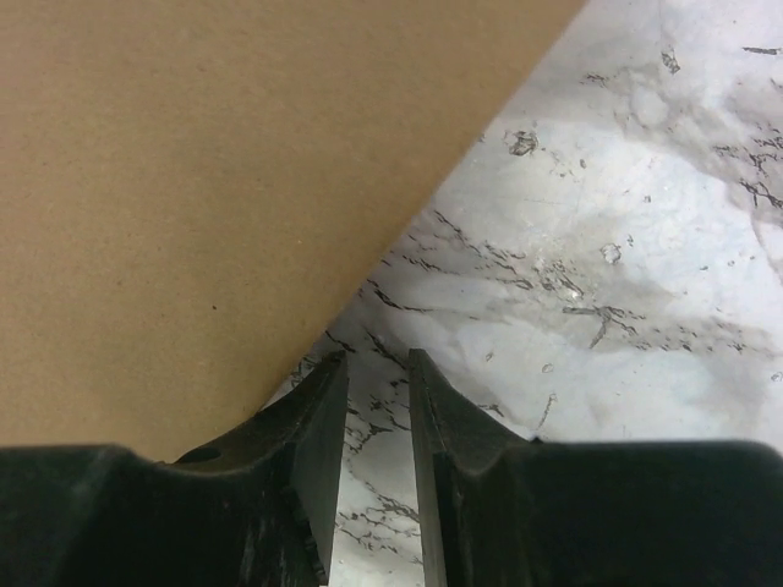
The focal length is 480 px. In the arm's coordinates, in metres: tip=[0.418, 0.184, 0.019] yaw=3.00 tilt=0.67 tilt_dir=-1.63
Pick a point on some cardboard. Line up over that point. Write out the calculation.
Cardboard: pixel (215, 162)
Going straight down, the gripper lands at: (378, 355)
Offset right in the picture ≈ -0.044 m
Offset up in the picture ≈ 0.060 m
Picture right, in the arm's axes = (cos(yaw), sin(yaw)) = (cos(3.00), sin(3.00)) = (-0.990, 0.141)
Picture up, in the arm's axes = (-sin(yaw), cos(yaw)) = (-0.141, -0.990)
Move = offset right × picture right + offset up × picture up = -0.044 × (-0.990, 0.141) + 0.060 × (-0.141, -0.990) = (0.035, -0.066) m
Target = tip + move = (0.418, 0.184) + (0.035, -0.066) = (0.453, 0.118) m
Length of the move = √(0.035² + (-0.066)²) = 0.075 m
Already lined up (within 0.02 m)? 0.075 ≥ 0.02, so no
